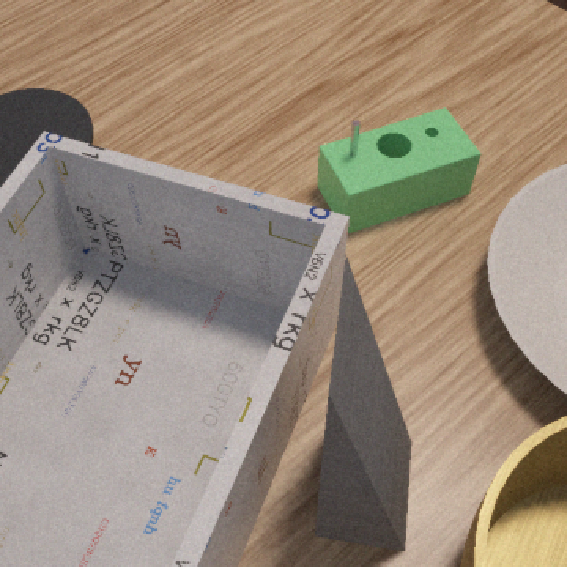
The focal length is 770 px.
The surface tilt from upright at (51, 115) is 90°.
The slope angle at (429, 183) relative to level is 90°.
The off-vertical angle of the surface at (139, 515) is 90°.
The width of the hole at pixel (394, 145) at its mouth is 0.019 meters.
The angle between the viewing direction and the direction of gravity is 35°.
